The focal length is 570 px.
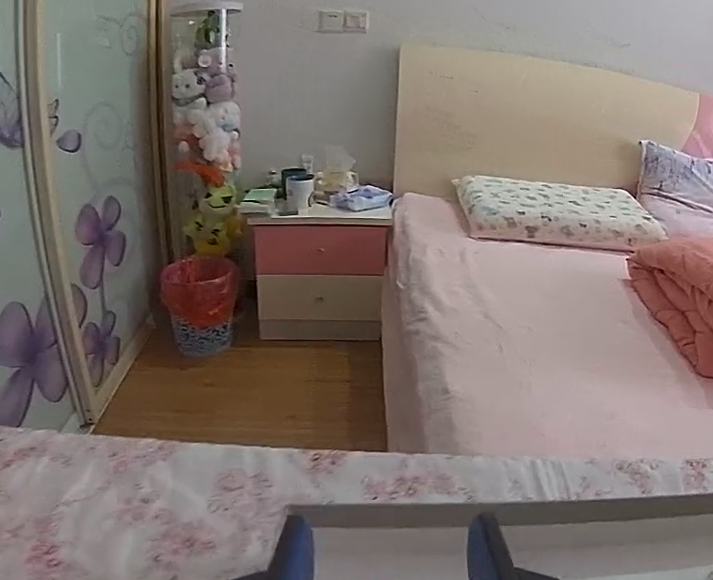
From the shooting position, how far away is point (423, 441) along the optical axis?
0.898 m

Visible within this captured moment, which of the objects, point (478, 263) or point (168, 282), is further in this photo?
point (168, 282)

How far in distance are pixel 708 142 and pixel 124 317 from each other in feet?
7.418

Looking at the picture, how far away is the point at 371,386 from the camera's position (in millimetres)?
1735

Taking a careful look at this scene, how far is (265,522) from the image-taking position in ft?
0.925

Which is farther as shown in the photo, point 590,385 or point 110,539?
point 590,385

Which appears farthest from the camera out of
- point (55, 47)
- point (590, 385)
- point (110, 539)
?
point (55, 47)

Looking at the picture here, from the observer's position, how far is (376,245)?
6.056ft

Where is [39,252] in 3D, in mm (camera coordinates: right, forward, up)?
(-797, 1289, 124)

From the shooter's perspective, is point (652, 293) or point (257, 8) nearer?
point (652, 293)

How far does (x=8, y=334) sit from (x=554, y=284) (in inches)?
52.56

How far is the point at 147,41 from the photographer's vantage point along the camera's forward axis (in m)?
1.845

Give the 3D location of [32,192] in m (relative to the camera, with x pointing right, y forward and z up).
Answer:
(-0.794, 1.239, 0.271)

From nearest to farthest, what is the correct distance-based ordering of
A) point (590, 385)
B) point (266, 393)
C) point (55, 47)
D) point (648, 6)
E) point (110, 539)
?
point (110, 539) < point (590, 385) < point (55, 47) < point (266, 393) < point (648, 6)

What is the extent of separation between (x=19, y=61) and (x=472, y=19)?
1489 millimetres

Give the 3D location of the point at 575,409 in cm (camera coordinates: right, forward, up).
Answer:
(37.6, 91.6, -19.6)

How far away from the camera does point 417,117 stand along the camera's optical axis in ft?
6.449

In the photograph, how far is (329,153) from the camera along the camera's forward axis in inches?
80.47

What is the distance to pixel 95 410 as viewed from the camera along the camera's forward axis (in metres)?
1.526

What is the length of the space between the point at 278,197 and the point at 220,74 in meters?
0.483

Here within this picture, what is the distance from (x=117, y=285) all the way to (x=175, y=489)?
1.601 meters

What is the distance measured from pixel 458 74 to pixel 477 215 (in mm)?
595

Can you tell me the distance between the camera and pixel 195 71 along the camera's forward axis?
177.4 centimetres
